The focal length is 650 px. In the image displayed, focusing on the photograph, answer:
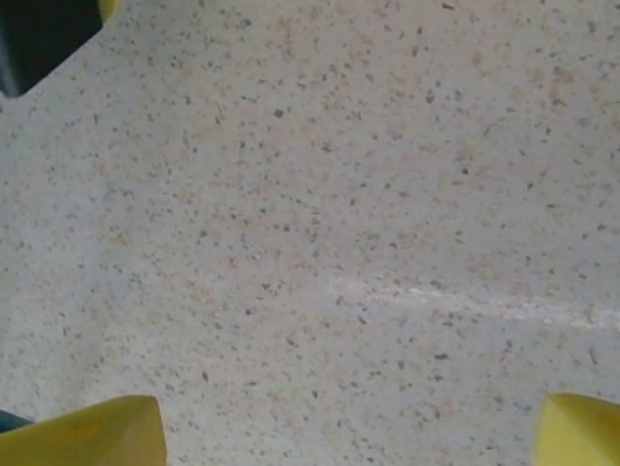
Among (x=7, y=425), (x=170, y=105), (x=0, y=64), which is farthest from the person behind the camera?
(x=7, y=425)

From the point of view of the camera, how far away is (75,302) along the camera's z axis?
356mm

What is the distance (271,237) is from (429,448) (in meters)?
0.10

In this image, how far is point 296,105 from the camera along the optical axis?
24.6 cm

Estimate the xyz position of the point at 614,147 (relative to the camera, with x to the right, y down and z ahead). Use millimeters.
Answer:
(92, -26, 191)

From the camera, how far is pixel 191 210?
29.1cm

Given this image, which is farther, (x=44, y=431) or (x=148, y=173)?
(x=148, y=173)

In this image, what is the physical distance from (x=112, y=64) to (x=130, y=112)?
0.075 feet

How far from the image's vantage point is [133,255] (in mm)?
321

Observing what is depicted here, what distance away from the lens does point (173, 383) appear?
33.3 centimetres

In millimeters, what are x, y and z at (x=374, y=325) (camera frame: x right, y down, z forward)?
(26, 36, 257)

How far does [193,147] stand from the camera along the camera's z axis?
0.916 ft

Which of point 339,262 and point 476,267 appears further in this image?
point 339,262

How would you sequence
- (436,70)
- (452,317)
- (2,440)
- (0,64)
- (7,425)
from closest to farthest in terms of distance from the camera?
(2,440)
(0,64)
(436,70)
(452,317)
(7,425)

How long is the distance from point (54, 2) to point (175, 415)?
0.721ft

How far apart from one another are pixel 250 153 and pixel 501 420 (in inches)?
5.51

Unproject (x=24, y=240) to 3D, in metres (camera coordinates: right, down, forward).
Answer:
(-0.157, 0.004, 0.365)

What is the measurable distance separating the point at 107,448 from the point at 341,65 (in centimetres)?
17.9

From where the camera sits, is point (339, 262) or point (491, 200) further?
point (339, 262)

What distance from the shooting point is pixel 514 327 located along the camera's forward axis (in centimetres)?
22.6

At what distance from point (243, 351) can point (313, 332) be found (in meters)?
0.04

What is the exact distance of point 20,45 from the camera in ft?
0.61

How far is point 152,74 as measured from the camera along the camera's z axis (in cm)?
28.0
